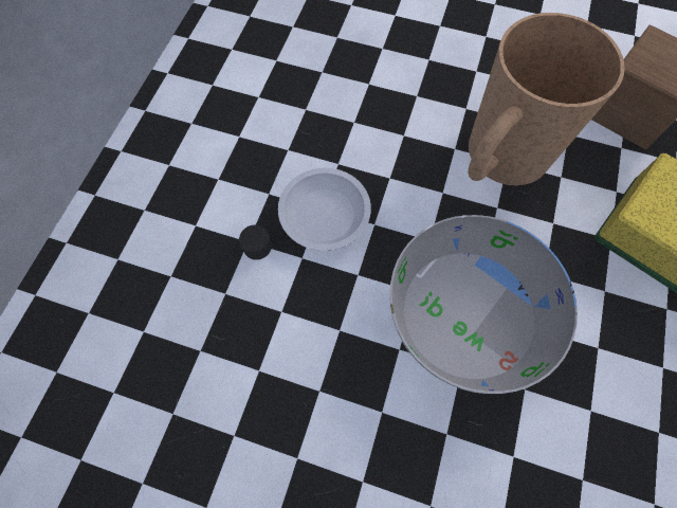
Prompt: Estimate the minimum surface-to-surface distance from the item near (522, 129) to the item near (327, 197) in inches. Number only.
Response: 3

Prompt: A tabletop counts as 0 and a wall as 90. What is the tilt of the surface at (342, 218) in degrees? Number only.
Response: 0

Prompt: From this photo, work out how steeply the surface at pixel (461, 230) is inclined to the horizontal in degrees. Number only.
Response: 73

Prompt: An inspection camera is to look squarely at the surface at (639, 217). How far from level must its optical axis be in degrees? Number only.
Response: 90

